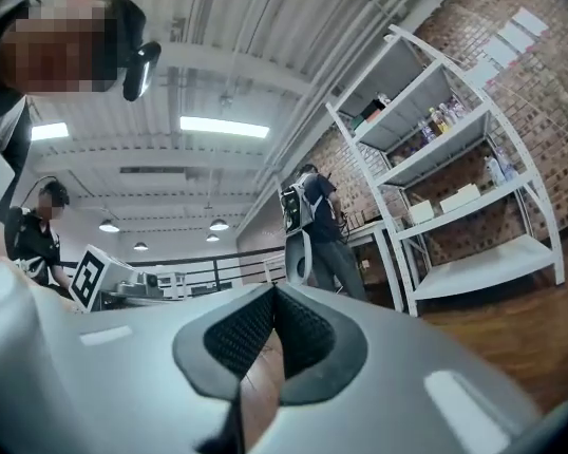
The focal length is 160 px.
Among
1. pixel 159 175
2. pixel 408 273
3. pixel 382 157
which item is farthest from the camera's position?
pixel 159 175

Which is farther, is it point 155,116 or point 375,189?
point 155,116

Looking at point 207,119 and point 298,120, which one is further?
point 298,120

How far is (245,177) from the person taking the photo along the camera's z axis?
11.943 ft

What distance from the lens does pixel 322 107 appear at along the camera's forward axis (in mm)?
1930

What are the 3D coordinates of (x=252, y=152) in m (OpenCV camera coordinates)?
(-0.626, -1.486, 2.950)

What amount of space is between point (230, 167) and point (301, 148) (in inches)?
53.37

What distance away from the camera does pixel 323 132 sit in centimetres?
213.0

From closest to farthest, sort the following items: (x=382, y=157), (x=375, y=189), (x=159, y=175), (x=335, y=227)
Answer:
1. (x=375, y=189)
2. (x=335, y=227)
3. (x=382, y=157)
4. (x=159, y=175)

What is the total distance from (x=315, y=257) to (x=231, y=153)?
2546 mm

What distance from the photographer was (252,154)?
297.1 centimetres

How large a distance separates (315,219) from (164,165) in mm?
2704

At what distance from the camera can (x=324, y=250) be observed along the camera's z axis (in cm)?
121.6

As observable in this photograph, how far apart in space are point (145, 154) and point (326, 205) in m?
3.037

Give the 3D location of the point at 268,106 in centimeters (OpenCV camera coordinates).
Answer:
(-22.5, -180.0, 198.9)

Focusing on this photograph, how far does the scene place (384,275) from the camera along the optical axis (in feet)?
5.173

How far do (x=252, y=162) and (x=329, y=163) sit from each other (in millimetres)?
1553

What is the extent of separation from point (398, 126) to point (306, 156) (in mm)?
1668

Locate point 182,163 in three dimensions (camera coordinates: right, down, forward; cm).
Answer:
(-176.4, -107.2, 233.0)

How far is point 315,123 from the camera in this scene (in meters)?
2.223

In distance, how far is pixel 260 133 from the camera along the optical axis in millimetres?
1873

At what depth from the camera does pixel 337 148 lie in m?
1.970

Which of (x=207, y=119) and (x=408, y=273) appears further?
(x=207, y=119)
